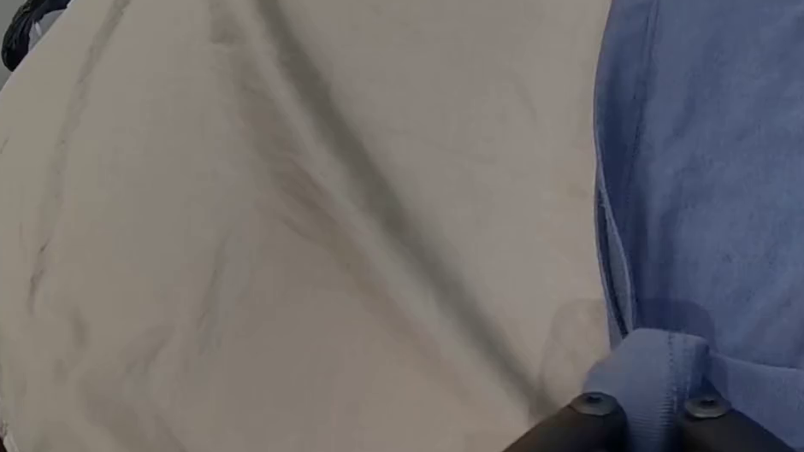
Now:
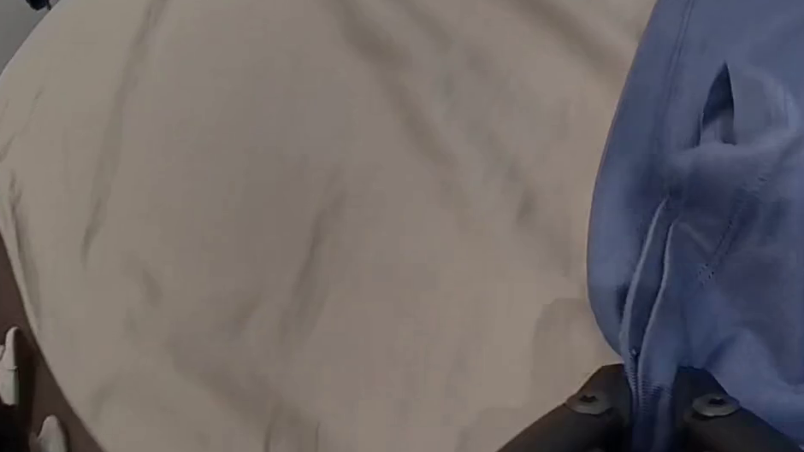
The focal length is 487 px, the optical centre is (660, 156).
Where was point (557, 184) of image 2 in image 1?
[464, 168]
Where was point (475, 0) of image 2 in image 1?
out of view
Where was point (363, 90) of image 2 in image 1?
[270, 91]
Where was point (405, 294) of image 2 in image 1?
[297, 315]
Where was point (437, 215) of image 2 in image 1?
[331, 219]
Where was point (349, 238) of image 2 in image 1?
[245, 255]
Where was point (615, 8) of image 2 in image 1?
out of view
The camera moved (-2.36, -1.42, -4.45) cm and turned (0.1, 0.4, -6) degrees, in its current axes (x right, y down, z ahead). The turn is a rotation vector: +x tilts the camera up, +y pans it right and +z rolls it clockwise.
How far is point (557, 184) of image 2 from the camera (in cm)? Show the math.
Match in image 1: (464, 168)
Lens distortion: too large to triangulate
Depth ~ 19.7 cm
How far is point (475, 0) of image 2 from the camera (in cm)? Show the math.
Match in image 1: out of view, so can't triangulate
Depth ~ 26.1 cm
